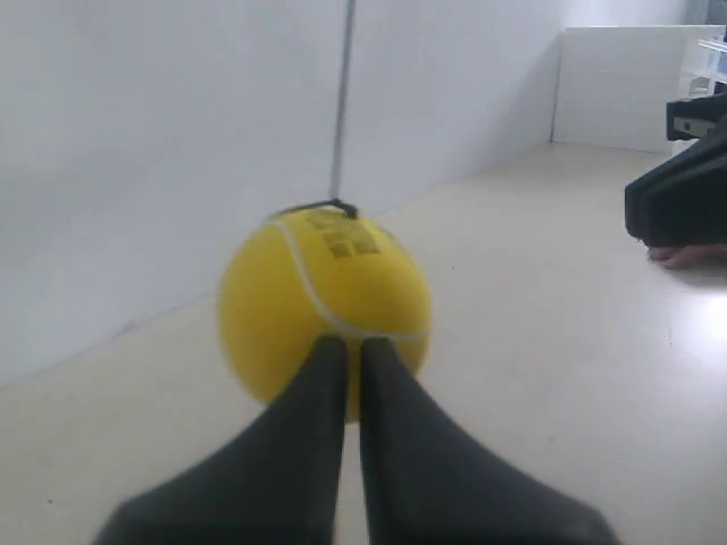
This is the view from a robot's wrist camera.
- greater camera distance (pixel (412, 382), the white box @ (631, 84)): the white box @ (631, 84)
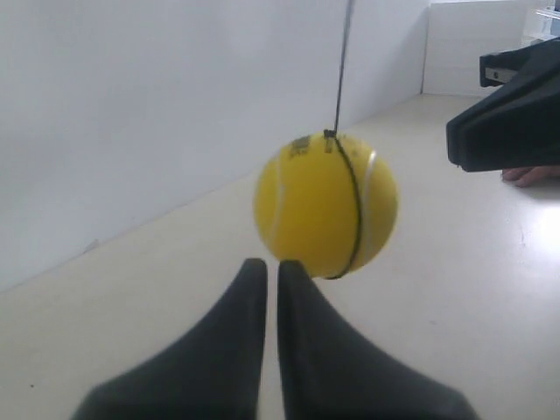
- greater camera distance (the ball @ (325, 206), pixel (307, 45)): pixel (307, 45)
